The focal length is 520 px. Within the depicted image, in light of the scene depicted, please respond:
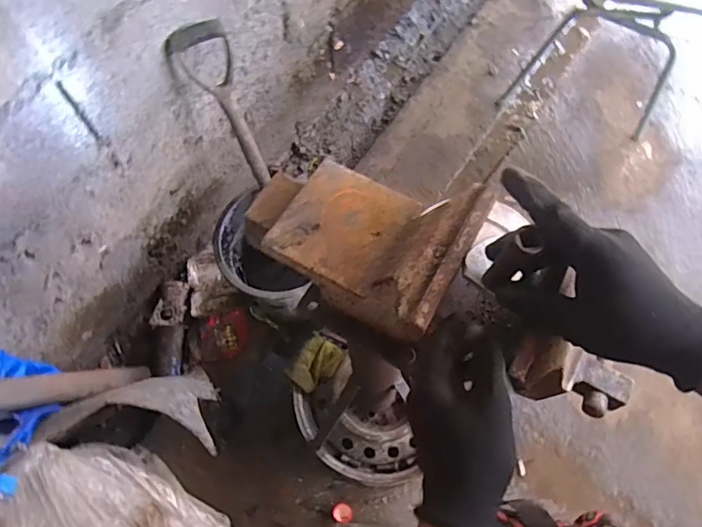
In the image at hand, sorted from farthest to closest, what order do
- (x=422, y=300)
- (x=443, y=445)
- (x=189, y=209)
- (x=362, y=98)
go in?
1. (x=362, y=98)
2. (x=189, y=209)
3. (x=422, y=300)
4. (x=443, y=445)

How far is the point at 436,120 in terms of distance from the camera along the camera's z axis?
1632 millimetres

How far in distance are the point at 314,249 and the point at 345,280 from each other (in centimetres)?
4.3

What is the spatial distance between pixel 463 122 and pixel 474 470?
56.49 inches

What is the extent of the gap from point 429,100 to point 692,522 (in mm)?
1315

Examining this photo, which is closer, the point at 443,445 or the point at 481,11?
the point at 443,445

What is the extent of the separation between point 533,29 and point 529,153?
48.1 cm

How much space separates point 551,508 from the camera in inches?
45.82

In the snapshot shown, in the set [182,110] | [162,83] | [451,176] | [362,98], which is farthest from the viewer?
[362,98]

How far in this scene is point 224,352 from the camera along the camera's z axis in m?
1.311

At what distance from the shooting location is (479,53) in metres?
1.714

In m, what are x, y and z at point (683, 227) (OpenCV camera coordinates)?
(0.936, -0.101, 1.456)

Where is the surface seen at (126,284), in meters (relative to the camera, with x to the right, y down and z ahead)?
(-0.553, 0.053, 1.271)

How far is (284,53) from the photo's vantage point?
134.4 centimetres

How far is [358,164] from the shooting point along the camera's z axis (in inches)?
61.38

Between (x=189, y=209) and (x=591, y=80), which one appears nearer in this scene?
(x=189, y=209)

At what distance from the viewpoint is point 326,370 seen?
1.164 m

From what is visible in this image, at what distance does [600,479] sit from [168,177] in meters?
1.221

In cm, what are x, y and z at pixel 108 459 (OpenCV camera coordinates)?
(-41.8, 33.8, 89.2)

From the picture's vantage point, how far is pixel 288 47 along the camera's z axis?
134.4cm

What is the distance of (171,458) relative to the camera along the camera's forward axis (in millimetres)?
1217

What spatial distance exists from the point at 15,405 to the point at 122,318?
44.8 centimetres

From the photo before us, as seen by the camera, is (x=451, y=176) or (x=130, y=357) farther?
(x=451, y=176)
